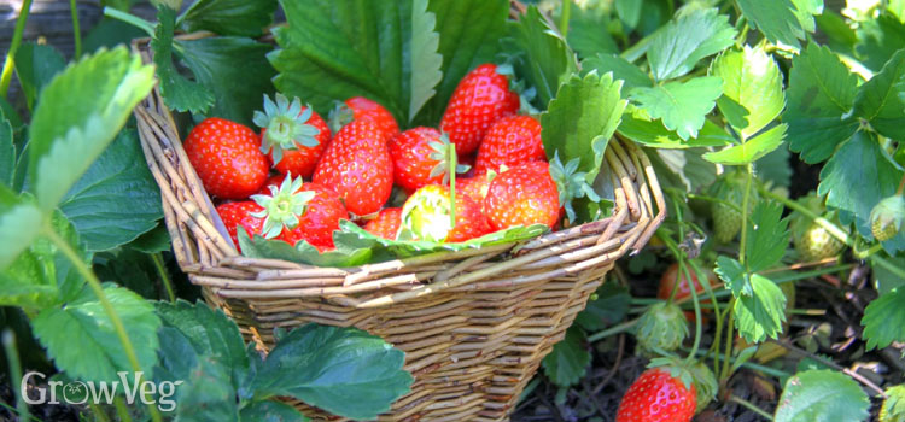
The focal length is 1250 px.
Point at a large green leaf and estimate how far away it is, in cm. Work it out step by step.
Pixel: (82, 118)
Endpoints: (34, 192), (128, 52)
Span in pixels = √((128 - 34)² + (192 - 52)²) = 169 px
Actual span ≈ 5.3 cm
Distance = focal length × actual span / span in pixels = 1250 × 5.3 / 169 = 39.2 cm
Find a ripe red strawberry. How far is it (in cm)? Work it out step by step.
Pixel: (357, 168)
Endpoints: (352, 122), (365, 214)
Span in pixels = √((365 - 352)² + (214 - 122)²) = 93 px
Actual span ≈ 4.0 cm
Distance = focal length × actual span / span in pixels = 1250 × 4.0 / 93 = 53.8 cm
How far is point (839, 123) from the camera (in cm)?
54.0
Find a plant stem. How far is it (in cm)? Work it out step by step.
Pixel: (746, 214)
Endpoints: (742, 264), (749, 164)
Span in pixels = √((749 - 742)² + (264 - 164)²) = 100 px
Actual span ≈ 4.3 cm
Distance = focal length × actual span / span in pixels = 1250 × 4.3 / 100 = 53.8 cm
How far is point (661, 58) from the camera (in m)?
0.55
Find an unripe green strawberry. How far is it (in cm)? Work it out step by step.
Pixel: (725, 211)
Endpoints: (723, 242), (735, 171)
Span in pixels = √((735 - 723)² + (242 - 171)²) = 72 px
Actual span ≈ 3.6 cm
Distance = focal length × actual span / span in pixels = 1250 × 3.6 / 72 = 62.5 cm
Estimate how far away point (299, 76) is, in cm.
58.0
